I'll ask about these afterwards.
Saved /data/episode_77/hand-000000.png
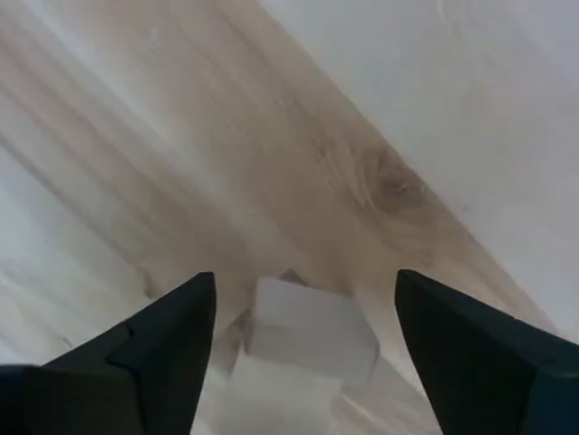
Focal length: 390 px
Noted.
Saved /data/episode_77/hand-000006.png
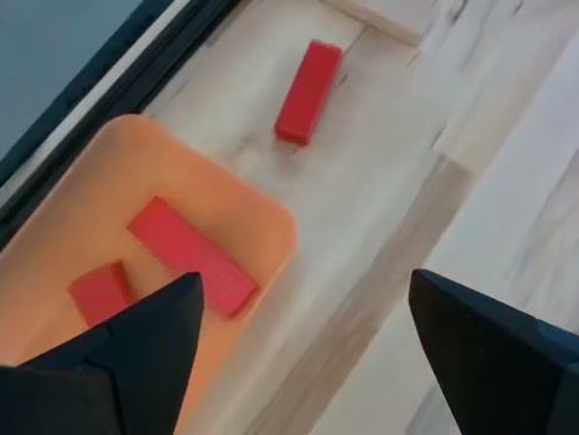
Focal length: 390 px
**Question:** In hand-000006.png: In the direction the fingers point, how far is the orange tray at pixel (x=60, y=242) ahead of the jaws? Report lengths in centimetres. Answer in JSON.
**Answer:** {"estimate_cm": 12.1}

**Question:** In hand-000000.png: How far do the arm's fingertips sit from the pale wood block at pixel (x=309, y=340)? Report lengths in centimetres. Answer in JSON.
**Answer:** {"estimate_cm": 1.5}

